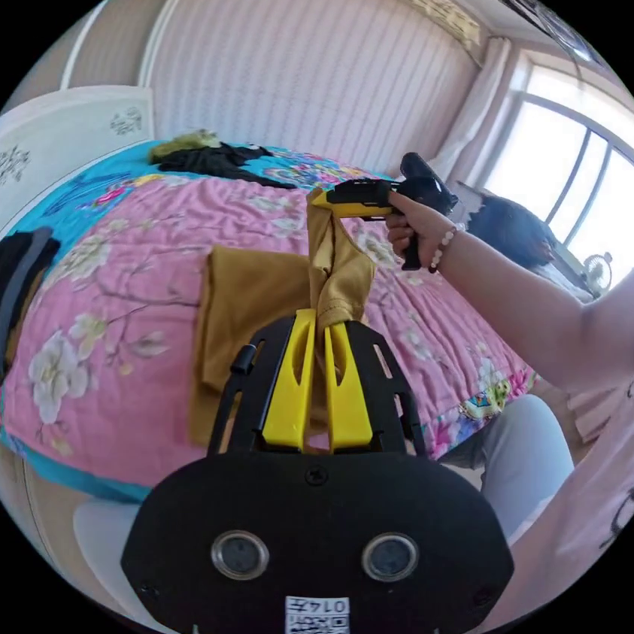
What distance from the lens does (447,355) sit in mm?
389

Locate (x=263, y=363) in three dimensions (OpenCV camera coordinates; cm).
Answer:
(-2.2, 1.9, 8.6)

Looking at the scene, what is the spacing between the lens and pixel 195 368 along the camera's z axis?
0.816 feet

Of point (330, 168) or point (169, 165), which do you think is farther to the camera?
point (330, 168)

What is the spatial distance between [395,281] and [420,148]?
241.1 cm

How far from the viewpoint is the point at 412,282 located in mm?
540

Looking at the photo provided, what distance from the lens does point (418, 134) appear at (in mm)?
1628

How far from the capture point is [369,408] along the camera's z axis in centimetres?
7.0

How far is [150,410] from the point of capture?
198mm

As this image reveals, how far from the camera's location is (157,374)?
0.742 ft

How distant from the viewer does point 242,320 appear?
308 millimetres

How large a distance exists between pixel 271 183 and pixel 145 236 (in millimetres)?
579

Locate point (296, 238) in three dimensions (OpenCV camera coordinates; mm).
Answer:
(-55, -204, 530)

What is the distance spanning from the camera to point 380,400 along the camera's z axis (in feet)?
0.236

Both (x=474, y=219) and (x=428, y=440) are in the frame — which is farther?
(x=474, y=219)

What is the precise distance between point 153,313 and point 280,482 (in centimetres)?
33.3

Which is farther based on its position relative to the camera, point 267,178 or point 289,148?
point 289,148

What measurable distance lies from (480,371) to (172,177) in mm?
1187

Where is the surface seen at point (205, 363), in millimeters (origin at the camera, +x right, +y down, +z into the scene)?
(-143, 61, 248)

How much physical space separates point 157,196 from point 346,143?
196.9 cm

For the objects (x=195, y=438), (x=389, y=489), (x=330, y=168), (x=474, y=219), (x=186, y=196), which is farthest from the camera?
(x=330, y=168)

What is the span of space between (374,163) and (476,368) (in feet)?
7.711

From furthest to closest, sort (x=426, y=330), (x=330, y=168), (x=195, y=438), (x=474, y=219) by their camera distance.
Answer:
(x=330, y=168) > (x=474, y=219) > (x=426, y=330) > (x=195, y=438)
